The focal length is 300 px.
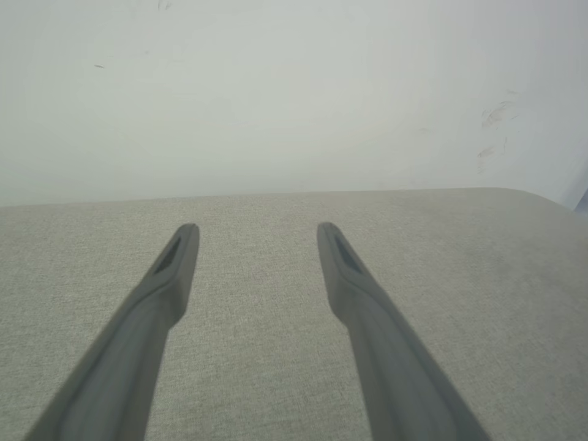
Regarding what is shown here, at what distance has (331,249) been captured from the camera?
0.091 meters

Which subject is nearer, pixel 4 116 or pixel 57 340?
pixel 57 340

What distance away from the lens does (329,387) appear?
0.690 feet

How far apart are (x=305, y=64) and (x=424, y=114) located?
0.293 meters

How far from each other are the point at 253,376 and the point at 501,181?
89.5cm

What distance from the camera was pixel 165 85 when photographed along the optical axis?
1.598 feet

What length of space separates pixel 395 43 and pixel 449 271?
0.453 meters

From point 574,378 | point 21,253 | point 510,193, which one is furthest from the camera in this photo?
point 510,193

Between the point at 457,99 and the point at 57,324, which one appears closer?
the point at 57,324

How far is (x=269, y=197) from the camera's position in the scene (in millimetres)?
445

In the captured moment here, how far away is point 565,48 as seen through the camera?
682mm

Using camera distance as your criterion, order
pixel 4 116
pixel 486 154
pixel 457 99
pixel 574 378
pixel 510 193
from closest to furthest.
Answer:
pixel 574 378 → pixel 4 116 → pixel 510 193 → pixel 457 99 → pixel 486 154

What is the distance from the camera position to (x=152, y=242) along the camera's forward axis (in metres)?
0.319

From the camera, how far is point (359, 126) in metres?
0.633

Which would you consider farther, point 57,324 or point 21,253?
point 21,253

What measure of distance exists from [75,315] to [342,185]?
572mm

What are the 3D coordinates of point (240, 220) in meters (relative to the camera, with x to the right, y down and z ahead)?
(-0.068, -0.001, 0.375)

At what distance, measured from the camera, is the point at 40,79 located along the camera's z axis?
429 millimetres

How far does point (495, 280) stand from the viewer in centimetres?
32.8

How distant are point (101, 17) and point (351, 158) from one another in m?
0.517

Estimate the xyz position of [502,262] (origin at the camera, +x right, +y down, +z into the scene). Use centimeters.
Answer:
(23.5, 4.7, 35.7)

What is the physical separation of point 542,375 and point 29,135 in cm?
72.7

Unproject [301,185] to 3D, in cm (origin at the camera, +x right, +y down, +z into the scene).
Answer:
(1.4, -7.8, 67.0)
